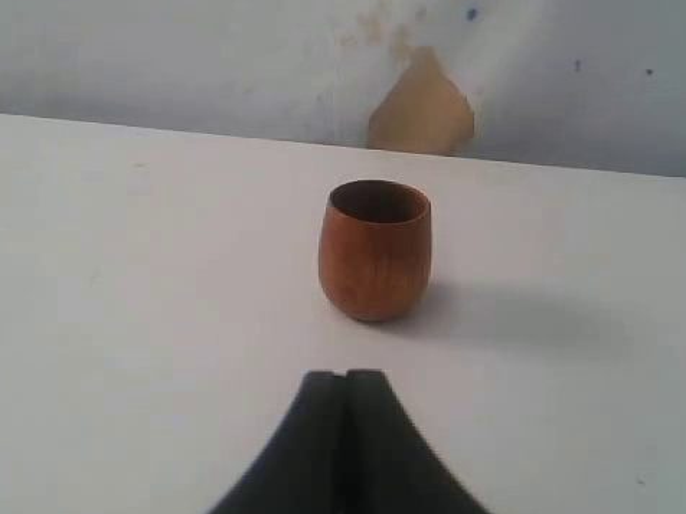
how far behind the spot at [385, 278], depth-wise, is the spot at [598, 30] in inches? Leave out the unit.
9.5
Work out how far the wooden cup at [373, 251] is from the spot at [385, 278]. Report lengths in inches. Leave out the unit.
0.8
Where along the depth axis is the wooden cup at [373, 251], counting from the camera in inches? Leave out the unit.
16.7
